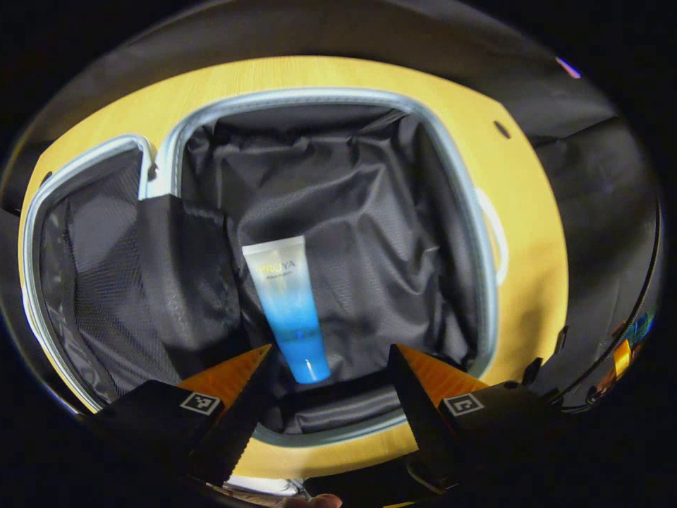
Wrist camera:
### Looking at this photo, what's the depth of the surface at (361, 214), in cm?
18.5

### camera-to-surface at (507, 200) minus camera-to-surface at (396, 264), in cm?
9.8

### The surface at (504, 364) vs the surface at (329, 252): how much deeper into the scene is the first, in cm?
10.8

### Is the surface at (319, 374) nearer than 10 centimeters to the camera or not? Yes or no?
no

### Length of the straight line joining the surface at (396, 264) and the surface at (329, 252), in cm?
5.8

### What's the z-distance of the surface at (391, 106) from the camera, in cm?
15.0

